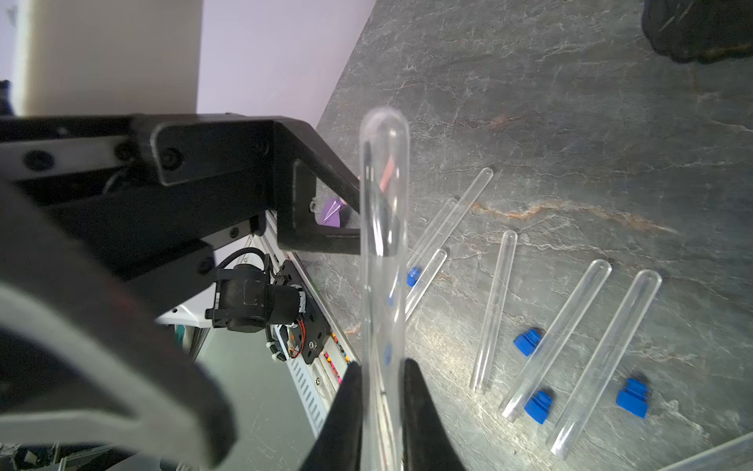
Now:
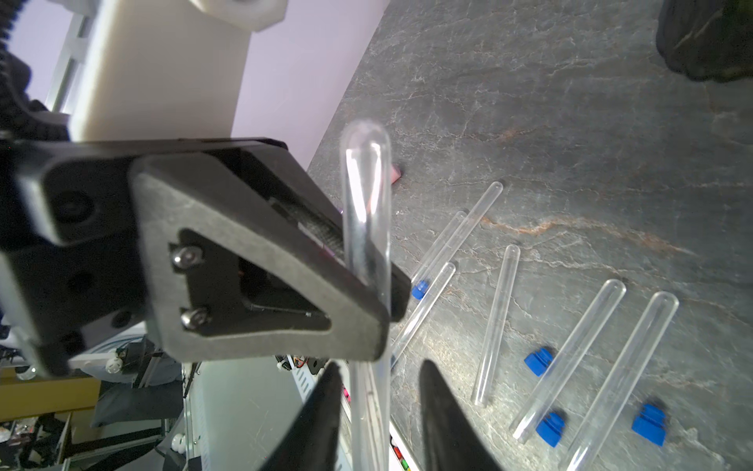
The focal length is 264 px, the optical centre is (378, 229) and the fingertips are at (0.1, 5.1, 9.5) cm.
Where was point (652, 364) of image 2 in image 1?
[636, 340]
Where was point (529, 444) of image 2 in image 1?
[518, 423]
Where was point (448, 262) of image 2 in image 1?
[440, 249]
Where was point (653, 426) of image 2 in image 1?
[636, 400]
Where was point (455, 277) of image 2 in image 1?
[446, 263]
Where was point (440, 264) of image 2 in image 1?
[431, 251]
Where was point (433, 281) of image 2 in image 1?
[425, 267]
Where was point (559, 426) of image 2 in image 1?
[547, 404]
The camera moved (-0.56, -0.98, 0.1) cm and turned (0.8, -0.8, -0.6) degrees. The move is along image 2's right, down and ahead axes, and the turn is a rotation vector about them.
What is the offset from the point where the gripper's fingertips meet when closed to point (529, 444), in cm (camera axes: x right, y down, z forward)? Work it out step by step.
In image 1: (518, 423)
Lens distortion: small
Without the rotation = (518, 423) rotated by (-0.8, 0.8, 0.6) degrees = (522, 432)
Shift in y = 432 − 444 = -12 px
Pixels from centre = 432 − 229 = 203 px
Depth = (focal length × move down − pixels from centre × move ahead) ÷ shift = (264 × (-0.98) − 203 × 0.1) ÷ (-12) = (-258.72 − 20.3) ÷ (-12) = -279.02 ÷ (-12) = 23.3 cm
Right of the camera ≈ 13.4 cm
Down from the camera ≈ 17.8 cm
Offset = (right, down, depth) − fingertips = (13.4, 17.8, 23.3) − (0.1, 5.1, 9.5) = (13.3, 12.7, 13.8) cm
Would closing now pinch that exact spot? no
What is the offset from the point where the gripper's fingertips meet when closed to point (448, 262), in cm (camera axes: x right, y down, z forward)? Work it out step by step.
In image 1: (440, 249)
Lens distortion: small
Without the rotation = (440, 249) rotated by (-0.8, 0.8, 0.6) degrees = (444, 253)
Shift in y = 253 − 262 = -9 px, too small to triangulate
Estimated depth ≈ 31.8 cm
Right of the camera ≈ 8.5 cm
Down from the camera ≈ 3.8 cm
Offset = (right, down, depth) − fingertips = (8.5, 3.8, 31.8) − (0.1, 5.1, 9.5) = (8.4, -1.3, 22.3) cm
Would closing now pinch that exact spot? no
